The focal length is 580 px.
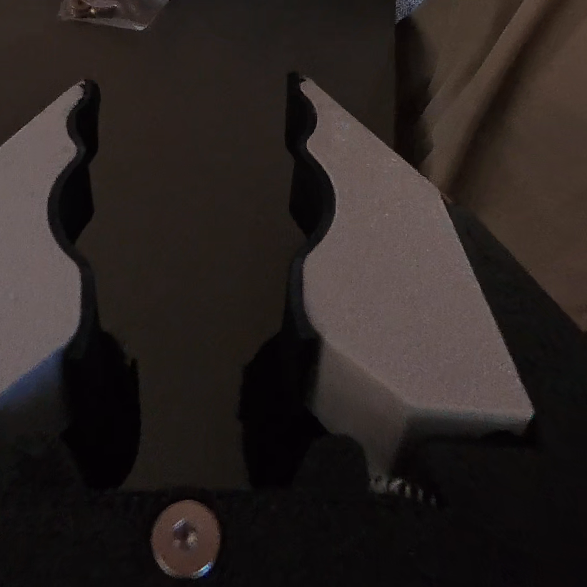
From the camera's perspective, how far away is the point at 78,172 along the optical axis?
9.5cm

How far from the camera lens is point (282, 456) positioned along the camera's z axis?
0.194 m

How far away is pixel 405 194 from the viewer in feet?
0.326

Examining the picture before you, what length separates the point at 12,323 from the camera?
0.072 meters

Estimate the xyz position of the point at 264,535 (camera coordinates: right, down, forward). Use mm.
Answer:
(-3, 20, 58)

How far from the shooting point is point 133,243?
198 mm

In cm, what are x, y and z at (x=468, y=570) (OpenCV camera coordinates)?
(1.4, 2.1, 5.9)

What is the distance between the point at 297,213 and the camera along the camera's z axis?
11.6cm

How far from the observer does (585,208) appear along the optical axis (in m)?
0.195

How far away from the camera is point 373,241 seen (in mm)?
90

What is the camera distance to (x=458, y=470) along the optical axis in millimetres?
69
